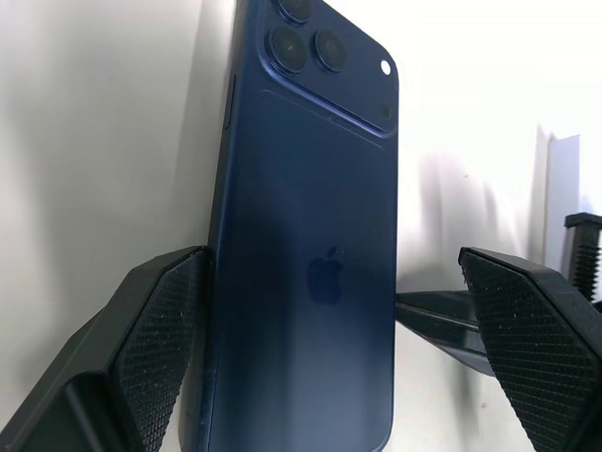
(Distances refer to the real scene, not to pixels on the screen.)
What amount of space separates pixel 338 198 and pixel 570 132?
0.233 metres

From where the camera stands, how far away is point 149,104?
0.317 ft

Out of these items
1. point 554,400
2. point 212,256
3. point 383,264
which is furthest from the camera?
point 383,264

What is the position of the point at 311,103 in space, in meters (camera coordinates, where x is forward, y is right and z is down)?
(0.113, 0.003, -0.038)

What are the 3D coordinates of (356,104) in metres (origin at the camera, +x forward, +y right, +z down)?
(0.129, 0.020, -0.043)

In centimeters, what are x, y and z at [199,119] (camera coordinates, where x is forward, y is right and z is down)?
(10.5, -2.9, -3.1)

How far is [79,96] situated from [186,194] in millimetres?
34

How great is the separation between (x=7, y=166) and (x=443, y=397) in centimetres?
16.9

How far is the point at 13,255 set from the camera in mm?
77

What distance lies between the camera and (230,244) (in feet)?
0.303

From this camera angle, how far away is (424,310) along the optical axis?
0.445 ft

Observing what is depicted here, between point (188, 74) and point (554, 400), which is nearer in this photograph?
point (554, 400)

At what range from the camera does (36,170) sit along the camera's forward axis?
81mm

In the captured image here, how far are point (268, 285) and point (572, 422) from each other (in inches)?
2.64

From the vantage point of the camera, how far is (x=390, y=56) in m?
0.143

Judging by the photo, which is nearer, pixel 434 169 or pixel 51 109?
pixel 51 109

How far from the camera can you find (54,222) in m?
0.083

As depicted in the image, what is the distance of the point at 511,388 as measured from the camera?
0.079 meters

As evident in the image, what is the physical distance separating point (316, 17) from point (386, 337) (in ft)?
0.356

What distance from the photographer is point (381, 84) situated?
0.453ft

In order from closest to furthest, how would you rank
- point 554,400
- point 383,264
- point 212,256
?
point 554,400 < point 212,256 < point 383,264

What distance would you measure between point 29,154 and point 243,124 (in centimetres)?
5.0

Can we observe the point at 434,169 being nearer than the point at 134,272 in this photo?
No
